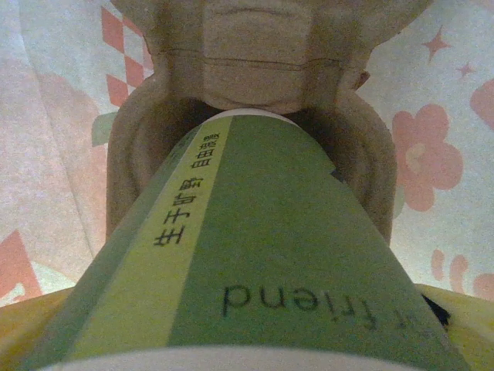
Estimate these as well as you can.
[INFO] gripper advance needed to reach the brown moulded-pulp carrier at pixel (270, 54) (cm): 5.5
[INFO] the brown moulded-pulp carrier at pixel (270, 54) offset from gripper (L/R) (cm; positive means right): 0.8
